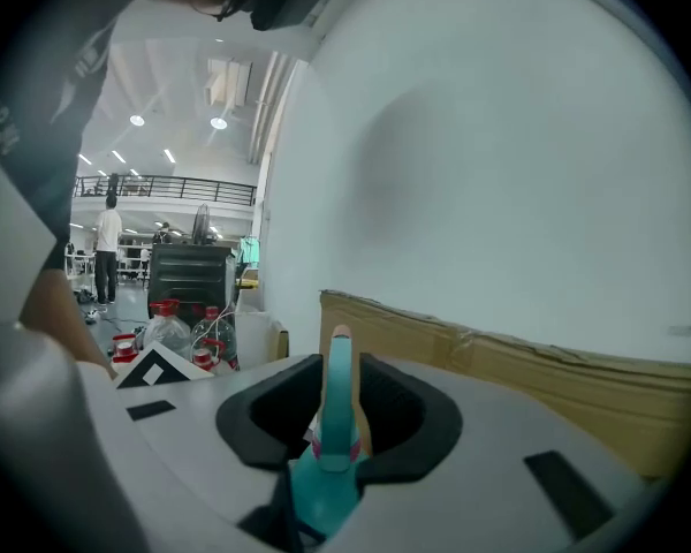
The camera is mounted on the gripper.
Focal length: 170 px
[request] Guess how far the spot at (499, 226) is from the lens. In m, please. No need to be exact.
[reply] 0.12 m.
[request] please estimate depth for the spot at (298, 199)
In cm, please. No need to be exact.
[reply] 65 cm.
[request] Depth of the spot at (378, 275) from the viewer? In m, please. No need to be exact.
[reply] 0.26 m.
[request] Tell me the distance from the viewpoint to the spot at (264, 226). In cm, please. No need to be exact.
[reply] 161 cm.
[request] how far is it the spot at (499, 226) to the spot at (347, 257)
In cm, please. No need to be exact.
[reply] 25 cm.
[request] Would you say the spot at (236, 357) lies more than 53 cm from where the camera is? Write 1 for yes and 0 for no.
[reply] 1
